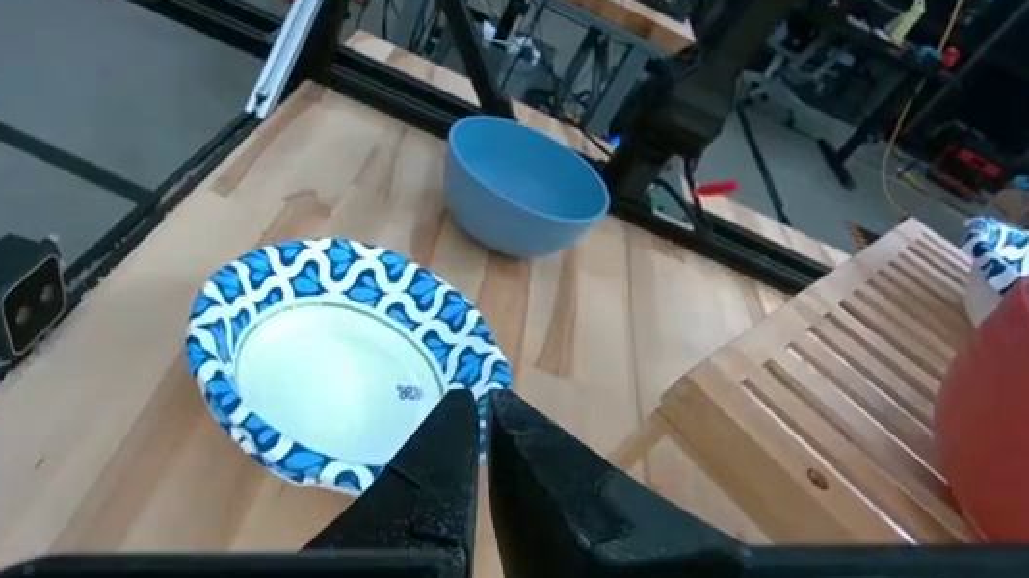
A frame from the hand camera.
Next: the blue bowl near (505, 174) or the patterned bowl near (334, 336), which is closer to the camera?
The patterned bowl.

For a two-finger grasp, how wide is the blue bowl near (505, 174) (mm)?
127 mm.

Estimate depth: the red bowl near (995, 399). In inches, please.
7.8 in.

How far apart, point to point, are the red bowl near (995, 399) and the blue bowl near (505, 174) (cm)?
44.0 cm.

